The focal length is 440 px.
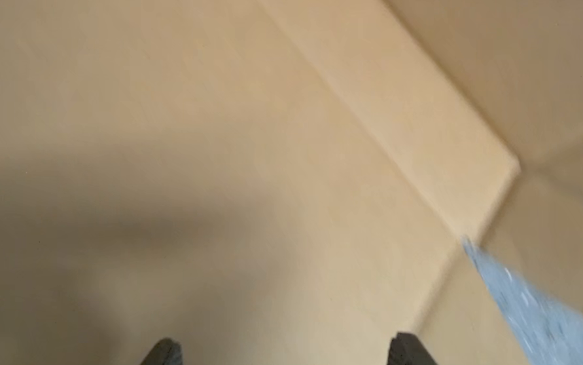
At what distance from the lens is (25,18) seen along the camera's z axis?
13.1cm

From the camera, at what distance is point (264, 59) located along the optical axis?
0.164 m

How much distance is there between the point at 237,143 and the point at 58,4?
72mm

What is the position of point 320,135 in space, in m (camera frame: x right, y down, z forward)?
(0.011, -0.018, 0.168)

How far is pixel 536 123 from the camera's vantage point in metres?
0.182

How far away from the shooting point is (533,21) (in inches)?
5.98

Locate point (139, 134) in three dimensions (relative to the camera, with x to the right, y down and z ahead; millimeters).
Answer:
(-49, -15, 141)

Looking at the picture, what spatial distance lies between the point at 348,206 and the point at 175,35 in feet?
0.284

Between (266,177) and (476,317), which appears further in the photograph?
(476,317)

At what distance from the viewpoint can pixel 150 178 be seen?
0.141 meters

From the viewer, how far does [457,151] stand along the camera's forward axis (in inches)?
7.95

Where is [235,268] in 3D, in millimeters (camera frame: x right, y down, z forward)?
(-18, 25, 149)

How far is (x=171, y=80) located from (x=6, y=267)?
0.070 metres

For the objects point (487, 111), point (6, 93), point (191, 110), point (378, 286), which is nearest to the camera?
point (6, 93)

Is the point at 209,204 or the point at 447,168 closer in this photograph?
the point at 209,204

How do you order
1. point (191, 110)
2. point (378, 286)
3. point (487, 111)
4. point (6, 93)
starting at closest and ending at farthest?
point (6, 93), point (191, 110), point (378, 286), point (487, 111)

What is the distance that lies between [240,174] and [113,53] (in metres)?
0.057

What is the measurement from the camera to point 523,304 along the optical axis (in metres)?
0.214

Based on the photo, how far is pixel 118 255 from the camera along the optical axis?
0.436ft

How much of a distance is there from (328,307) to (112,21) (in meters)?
0.118

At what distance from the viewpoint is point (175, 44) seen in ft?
0.495

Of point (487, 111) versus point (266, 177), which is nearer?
point (266, 177)

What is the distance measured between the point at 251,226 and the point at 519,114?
120mm
